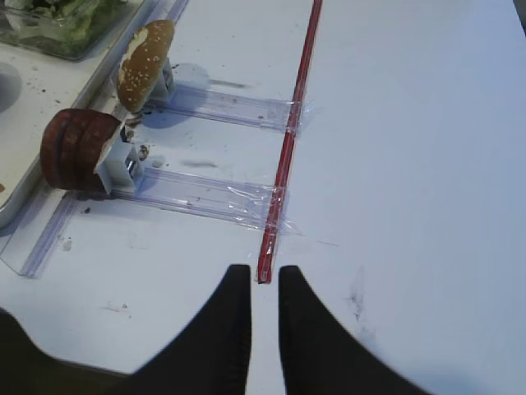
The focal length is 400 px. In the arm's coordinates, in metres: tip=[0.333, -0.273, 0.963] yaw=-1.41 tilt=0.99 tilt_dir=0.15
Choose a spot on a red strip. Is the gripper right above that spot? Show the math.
Red strip: at (288, 141)
Spot straight below the gripper: (259, 389)
Error right in the picture ≈ 0.026 m
Error up in the picture ≈ 0.212 m
Picture right, in the arm's axes = (cos(yaw), sin(yaw)) = (cos(-1.41), sin(-1.41)) = (0.160, -0.987)
Picture up, in the arm's axes = (-sin(yaw), cos(yaw)) = (0.987, 0.160)
Move = error right × picture right + error up × picture up = 0.026 × (0.160, -0.987) + 0.212 × (0.987, 0.160) = (0.213, 0.008) m
Goal = tip + move = (0.333, -0.273) + (0.213, 0.008) = (0.546, -0.265) m
Distance to move = √(0.213² + 0.008²) = 0.213 m
Lined up (within 0.02 m)? 0.213 ≥ 0.02, so no
